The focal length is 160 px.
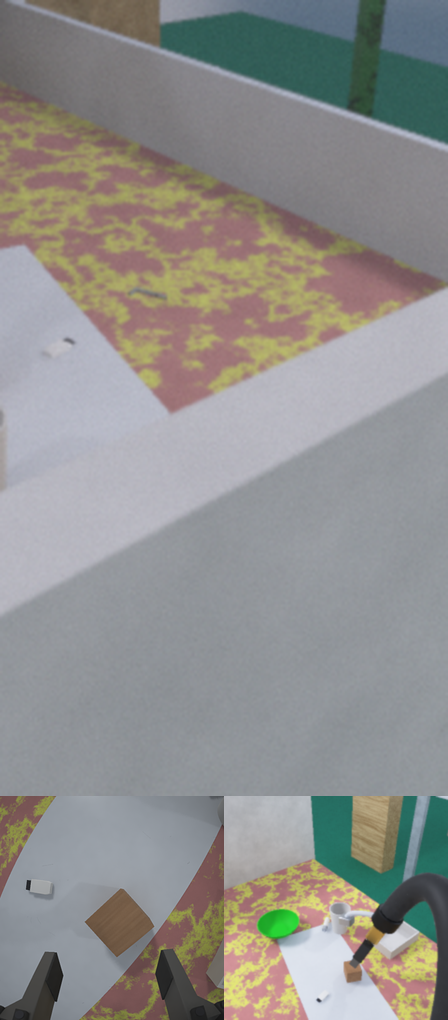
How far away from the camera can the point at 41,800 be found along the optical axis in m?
0.195

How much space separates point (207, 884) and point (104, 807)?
165 mm

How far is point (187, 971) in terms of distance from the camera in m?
0.194

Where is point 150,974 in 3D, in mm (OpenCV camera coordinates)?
(52, 88, 201)

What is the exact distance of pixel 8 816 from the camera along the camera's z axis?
205 mm

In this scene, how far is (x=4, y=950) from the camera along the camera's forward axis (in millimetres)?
230

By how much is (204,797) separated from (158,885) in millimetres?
148

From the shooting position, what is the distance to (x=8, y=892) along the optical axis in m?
0.217

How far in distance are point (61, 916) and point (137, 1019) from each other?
7.69 inches

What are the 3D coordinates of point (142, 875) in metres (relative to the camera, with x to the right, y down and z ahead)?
(0.037, -0.039, 0.189)

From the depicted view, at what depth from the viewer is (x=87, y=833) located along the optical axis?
19.2 cm

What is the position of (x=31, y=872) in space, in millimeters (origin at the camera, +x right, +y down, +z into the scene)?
(-113, -51, 208)

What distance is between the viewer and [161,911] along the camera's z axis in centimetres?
19.0

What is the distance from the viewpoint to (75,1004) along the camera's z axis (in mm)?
221

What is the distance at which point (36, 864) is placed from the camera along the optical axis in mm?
206

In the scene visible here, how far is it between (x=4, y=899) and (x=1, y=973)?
0.468 feet
